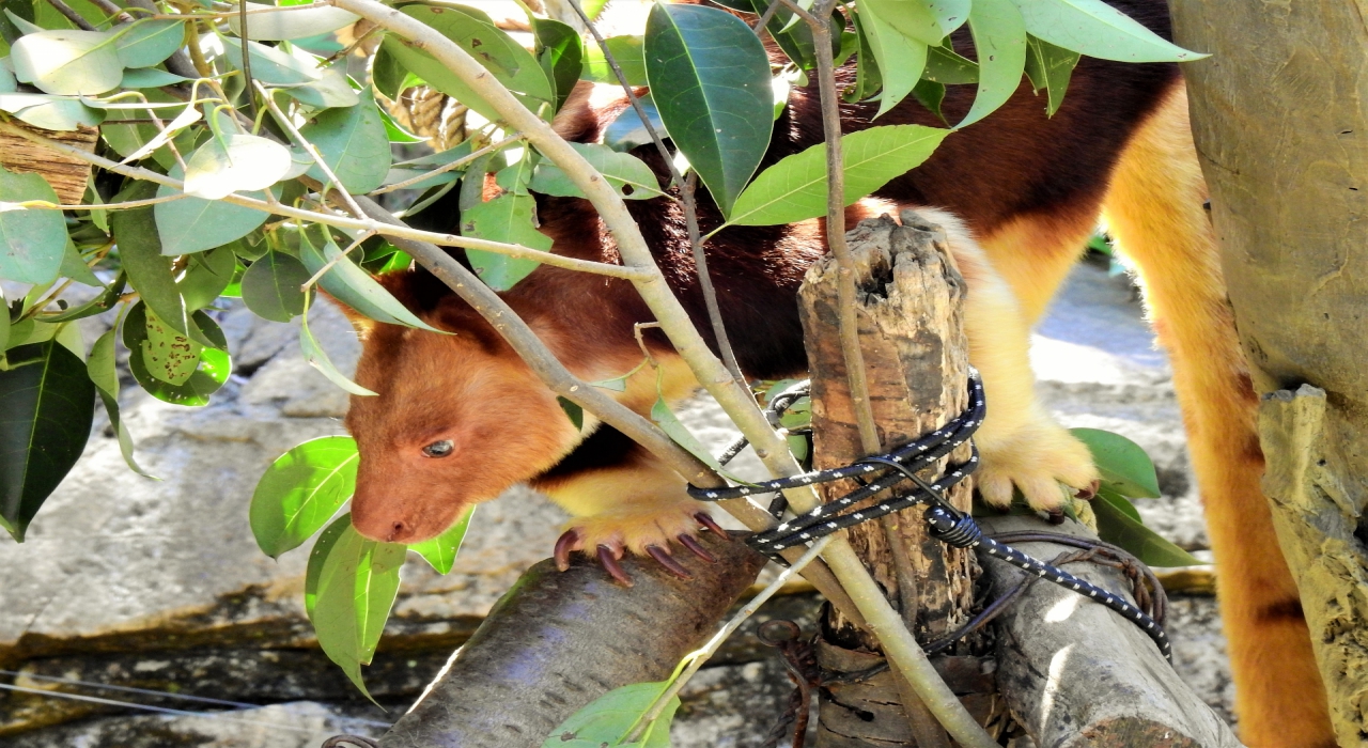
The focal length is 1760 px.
(1) Give me the depth of the green leaf at x=809, y=174. Answer in mm. Just the number.
Solution: 849
(2) Which one is closer to the lens, the spot at x=735, y=83 or the spot at x=574, y=222, in this image?
Solution: spot at x=735, y=83
(3) Of the two, the black and white bungee cord and the spot at x=686, y=627, which one is farther back?
Solution: spot at x=686, y=627
